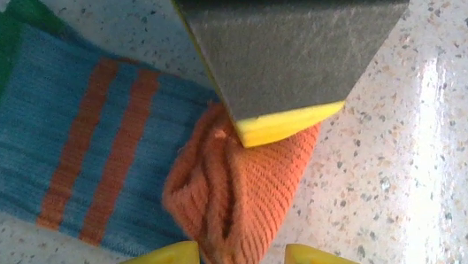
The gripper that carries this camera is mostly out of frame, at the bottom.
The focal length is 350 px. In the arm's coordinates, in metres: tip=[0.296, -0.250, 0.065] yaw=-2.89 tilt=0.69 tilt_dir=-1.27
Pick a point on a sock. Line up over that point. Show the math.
Sock: pixel (229, 193)
Going straight down, the gripper lands at: (244, 252)
Gap right in the image ≈ -0.005 m
Gap up in the image ≈ 0.020 m
Image right, in the arm's axes = (cos(yaw), sin(yaw)) = (cos(-2.89), sin(-2.89)) = (-0.969, -0.249)
Image up, in the arm's axes = (-sin(yaw), cos(yaw)) = (0.249, -0.969)
Move = gap right × image right + gap up × image up = -0.005 × (-0.969, -0.249) + 0.020 × (0.249, -0.969) = (0.010, -0.018) m
Goal = tip + move = (0.296, -0.250) + (0.010, -0.018) = (0.306, -0.268) m
Distance to move = √(0.010² + (-0.018)²) = 0.021 m
Already lined up (within 0.02 m)? 0.021 ≥ 0.02, so no
